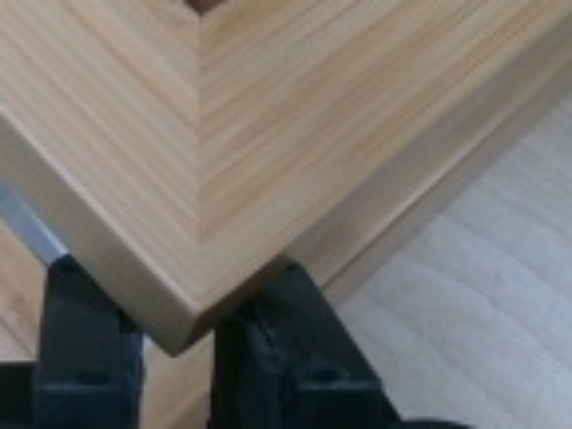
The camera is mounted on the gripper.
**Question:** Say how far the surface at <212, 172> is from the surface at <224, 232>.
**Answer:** Approximately 0.6 cm.

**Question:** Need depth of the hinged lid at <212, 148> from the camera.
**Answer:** Approximately 8.6 cm.

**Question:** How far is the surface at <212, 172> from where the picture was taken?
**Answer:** Approximately 8.5 cm.

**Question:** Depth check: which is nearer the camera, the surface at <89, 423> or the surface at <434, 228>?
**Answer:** The surface at <89, 423>.

